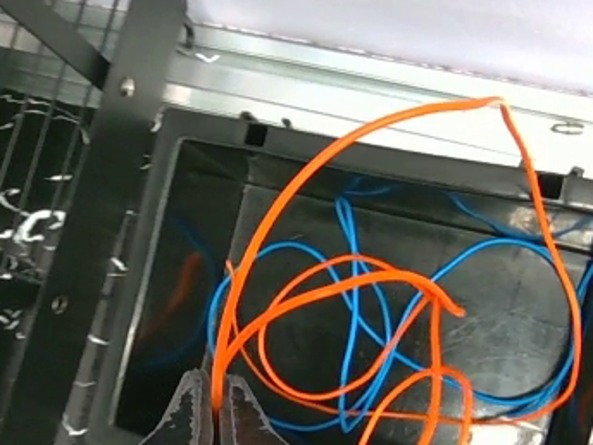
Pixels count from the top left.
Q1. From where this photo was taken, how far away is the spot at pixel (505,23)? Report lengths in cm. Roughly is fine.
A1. 29 cm

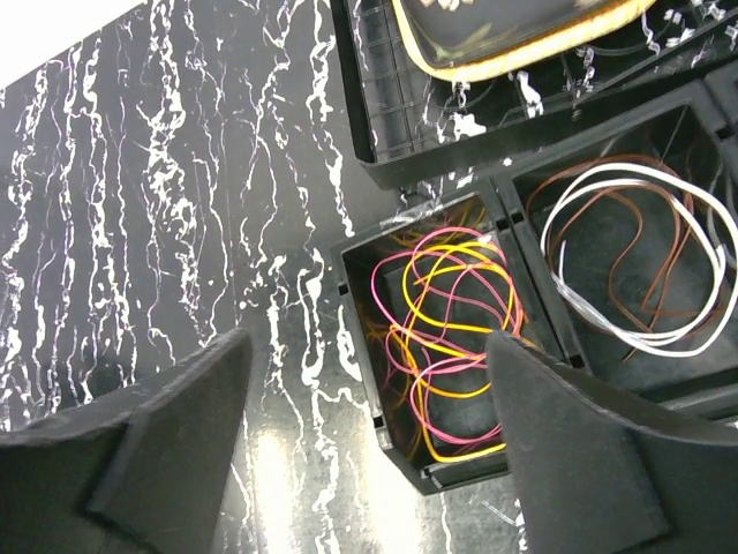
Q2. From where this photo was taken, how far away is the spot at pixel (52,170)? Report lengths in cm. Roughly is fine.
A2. 60 cm

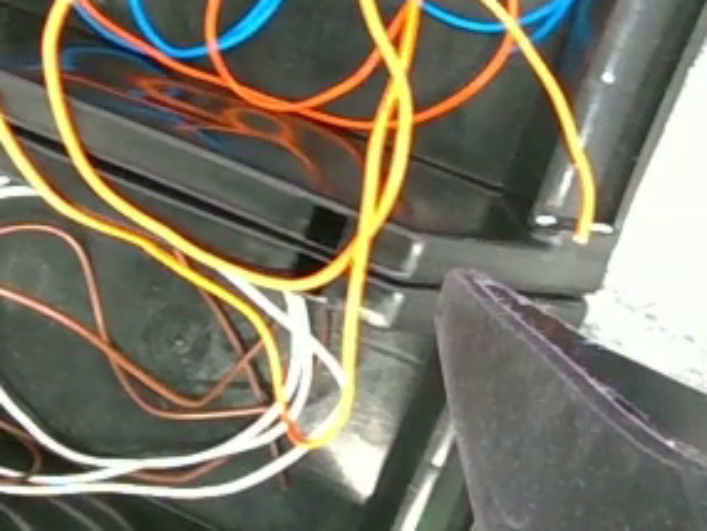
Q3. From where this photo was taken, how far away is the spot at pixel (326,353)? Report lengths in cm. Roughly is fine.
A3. 24 cm

